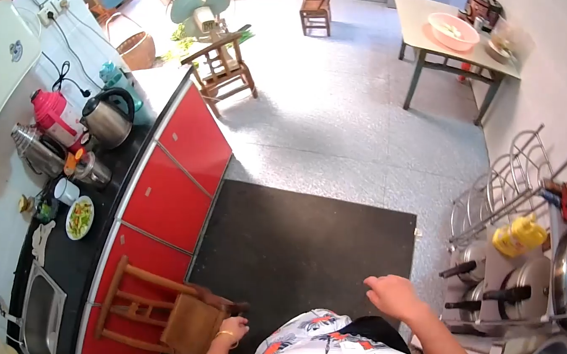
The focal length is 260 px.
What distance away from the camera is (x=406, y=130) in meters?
1.477

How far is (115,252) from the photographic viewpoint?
0.751 meters

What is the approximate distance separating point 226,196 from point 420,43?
1.358 m

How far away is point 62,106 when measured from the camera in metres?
0.664

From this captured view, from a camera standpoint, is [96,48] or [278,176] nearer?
[96,48]

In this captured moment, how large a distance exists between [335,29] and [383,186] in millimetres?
1469

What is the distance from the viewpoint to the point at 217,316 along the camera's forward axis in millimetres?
920

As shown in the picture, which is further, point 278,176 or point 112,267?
point 278,176

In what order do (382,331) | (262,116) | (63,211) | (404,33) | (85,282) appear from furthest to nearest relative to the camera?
1. (262,116)
2. (404,33)
3. (63,211)
4. (85,282)
5. (382,331)

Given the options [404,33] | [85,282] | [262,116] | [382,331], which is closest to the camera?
[382,331]

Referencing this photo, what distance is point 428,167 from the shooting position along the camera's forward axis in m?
1.353

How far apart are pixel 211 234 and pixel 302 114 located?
3.080ft

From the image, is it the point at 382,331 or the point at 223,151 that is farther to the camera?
the point at 223,151

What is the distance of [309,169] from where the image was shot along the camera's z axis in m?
1.463

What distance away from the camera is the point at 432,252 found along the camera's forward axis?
1.141 meters

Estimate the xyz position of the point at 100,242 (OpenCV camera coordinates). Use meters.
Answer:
(-0.606, 0.216, 0.674)

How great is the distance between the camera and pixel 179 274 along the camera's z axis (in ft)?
3.700

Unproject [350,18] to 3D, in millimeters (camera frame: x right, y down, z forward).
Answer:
(644, -1495, 2034)

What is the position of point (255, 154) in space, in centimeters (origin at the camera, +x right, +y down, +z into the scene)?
(-16.7, -13.4, 152.6)

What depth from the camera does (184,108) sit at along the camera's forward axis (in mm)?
1035

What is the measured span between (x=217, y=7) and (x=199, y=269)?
1.443 meters

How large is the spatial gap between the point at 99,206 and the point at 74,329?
0.448 metres

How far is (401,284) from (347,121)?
1.335 meters
